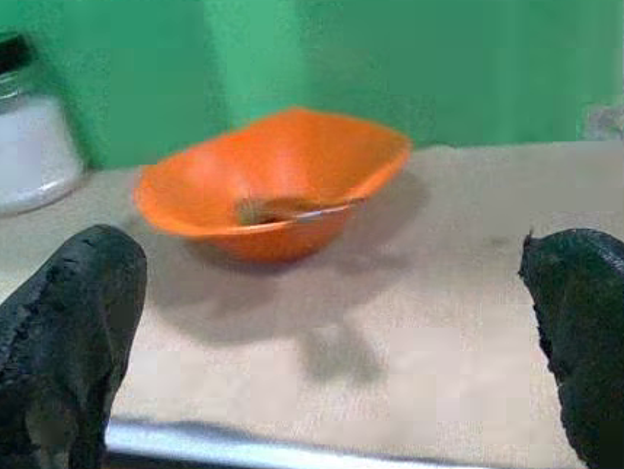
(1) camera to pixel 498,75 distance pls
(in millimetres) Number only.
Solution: 455
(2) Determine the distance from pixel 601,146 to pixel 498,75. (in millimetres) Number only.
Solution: 96
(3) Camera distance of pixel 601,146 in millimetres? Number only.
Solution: 456
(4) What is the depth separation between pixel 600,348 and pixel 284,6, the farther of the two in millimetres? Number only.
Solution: 393
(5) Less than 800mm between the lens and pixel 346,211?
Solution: Yes.
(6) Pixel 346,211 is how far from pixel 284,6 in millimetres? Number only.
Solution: 221
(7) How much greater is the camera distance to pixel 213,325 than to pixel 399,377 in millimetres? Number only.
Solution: 61
